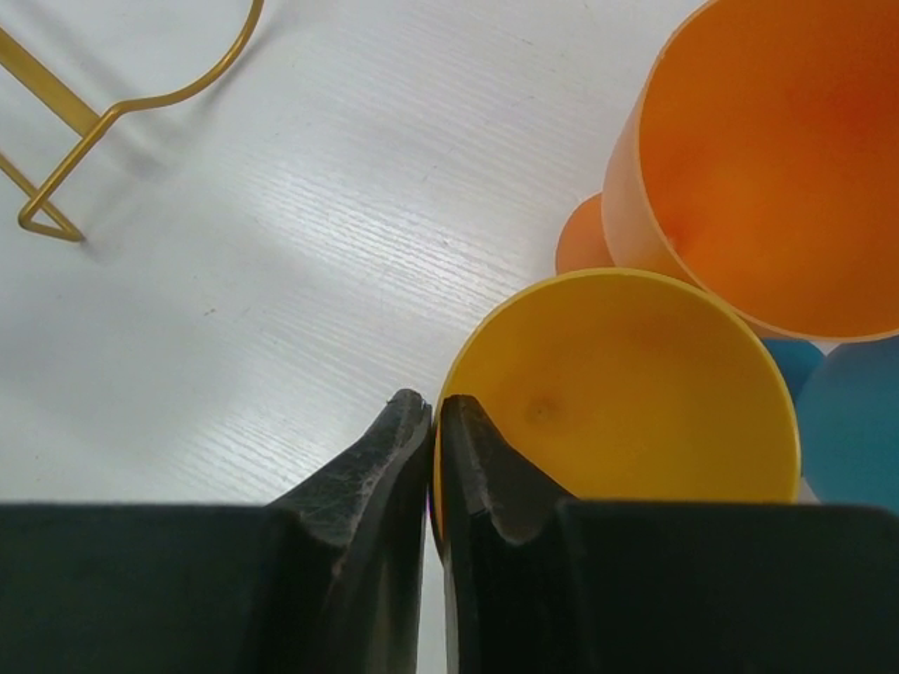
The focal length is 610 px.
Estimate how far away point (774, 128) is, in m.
0.17
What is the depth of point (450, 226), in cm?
30.2
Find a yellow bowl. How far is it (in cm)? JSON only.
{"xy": [621, 375], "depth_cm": 16.6}
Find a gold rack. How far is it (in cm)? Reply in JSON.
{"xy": [17, 59], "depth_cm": 26.5}
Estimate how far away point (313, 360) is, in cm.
30.3
